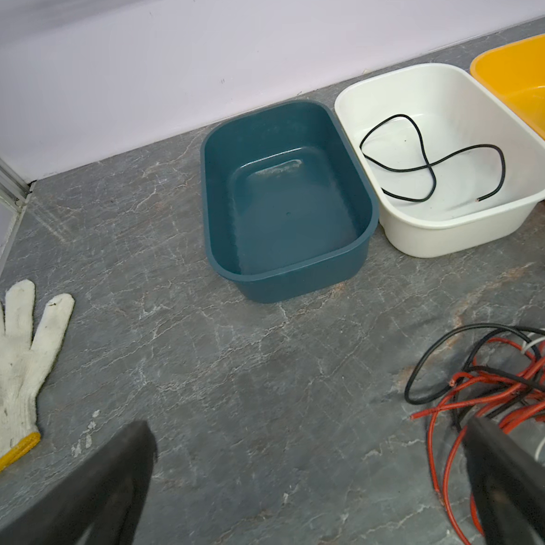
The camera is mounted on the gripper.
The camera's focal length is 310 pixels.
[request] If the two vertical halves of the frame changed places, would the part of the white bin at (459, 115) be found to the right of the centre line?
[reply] no
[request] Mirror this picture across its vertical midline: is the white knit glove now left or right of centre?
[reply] right
